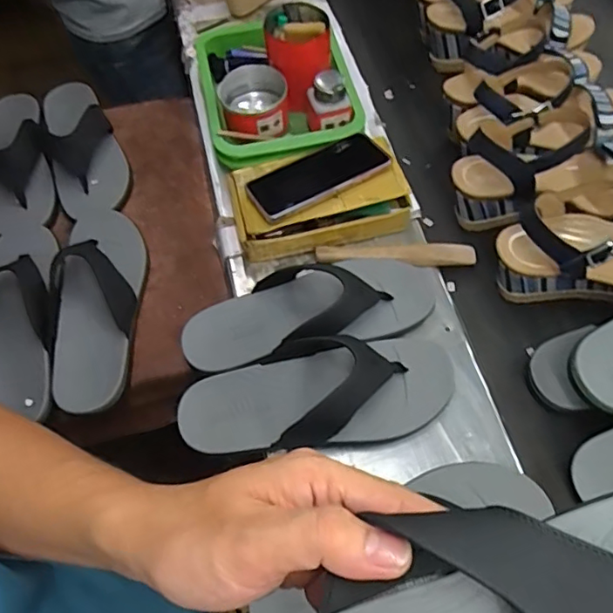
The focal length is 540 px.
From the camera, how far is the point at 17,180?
0.800 m

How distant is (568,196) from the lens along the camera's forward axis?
1.859 feet

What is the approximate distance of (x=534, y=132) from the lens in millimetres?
648

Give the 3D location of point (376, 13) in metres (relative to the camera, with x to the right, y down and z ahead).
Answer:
(0.153, -0.642, 1.202)

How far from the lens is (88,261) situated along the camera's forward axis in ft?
2.244

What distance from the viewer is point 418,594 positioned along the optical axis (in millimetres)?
195

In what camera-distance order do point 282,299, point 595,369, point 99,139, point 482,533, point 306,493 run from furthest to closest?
point 99,139 → point 282,299 → point 595,369 → point 306,493 → point 482,533

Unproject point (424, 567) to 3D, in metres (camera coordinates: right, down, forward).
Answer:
(0.043, 0.096, 0.199)

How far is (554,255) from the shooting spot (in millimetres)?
538

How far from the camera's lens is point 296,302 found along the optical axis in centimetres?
59.5

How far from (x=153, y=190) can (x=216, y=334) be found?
13.15 inches

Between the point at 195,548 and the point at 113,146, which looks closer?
the point at 195,548

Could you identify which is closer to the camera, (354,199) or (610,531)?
(610,531)

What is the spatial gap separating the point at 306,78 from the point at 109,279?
14.47 inches

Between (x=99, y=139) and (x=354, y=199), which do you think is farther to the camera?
(x=99, y=139)

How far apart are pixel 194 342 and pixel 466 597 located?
0.433m

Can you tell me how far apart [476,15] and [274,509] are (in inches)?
31.31

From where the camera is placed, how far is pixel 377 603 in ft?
0.641

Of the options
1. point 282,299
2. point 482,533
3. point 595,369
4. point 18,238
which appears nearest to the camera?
point 482,533

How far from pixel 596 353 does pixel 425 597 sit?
39.2 cm

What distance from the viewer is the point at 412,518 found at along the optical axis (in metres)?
0.193

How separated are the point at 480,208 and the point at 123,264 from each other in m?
0.446

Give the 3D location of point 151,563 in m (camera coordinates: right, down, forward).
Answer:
(-0.059, 0.098, 0.207)
